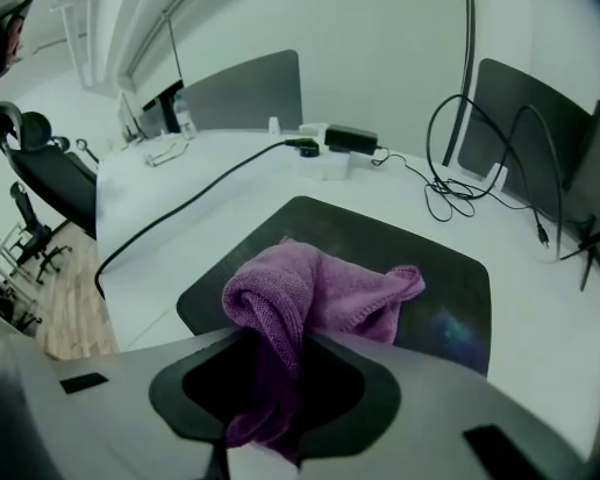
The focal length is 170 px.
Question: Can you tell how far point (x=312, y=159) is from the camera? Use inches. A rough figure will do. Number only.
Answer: 11

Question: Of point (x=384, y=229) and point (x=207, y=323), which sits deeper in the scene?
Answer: point (x=384, y=229)

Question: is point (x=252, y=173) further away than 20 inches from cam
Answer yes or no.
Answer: No

